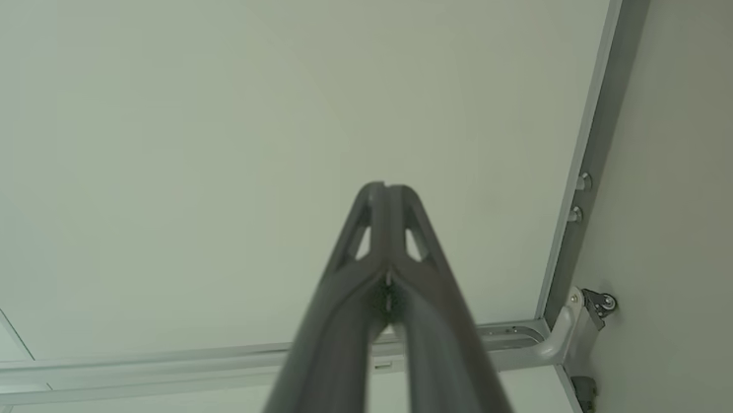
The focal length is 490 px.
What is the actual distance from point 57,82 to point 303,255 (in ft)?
1.775

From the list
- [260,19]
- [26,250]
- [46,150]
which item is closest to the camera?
[260,19]

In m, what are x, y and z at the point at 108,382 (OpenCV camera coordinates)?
(-0.611, 0.420, 1.139)

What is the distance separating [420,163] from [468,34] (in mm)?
249

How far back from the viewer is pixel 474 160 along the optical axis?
90.3 cm

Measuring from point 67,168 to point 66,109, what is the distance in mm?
118

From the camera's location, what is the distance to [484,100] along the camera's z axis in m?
0.830

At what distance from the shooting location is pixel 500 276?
109.2cm

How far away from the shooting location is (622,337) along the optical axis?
93.6 centimetres

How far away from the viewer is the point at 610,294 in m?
0.968

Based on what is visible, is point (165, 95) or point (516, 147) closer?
point (165, 95)

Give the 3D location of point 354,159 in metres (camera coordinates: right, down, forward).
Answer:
(-0.021, -0.089, 0.887)

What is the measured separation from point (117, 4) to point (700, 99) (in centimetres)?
87.4

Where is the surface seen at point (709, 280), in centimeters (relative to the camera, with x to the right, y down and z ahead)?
(51.0, 11.0, 68.8)

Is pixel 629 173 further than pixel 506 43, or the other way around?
pixel 629 173

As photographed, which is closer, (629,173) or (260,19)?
(260,19)

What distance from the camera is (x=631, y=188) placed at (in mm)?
871

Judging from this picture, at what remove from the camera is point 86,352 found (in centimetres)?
115.7

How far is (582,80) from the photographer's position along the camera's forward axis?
0.815 metres

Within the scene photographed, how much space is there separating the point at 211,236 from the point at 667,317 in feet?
2.795

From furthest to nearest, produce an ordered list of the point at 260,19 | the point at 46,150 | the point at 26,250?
the point at 26,250
the point at 46,150
the point at 260,19

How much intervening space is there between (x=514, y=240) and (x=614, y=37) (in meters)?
0.439

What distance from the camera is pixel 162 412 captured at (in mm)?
1080
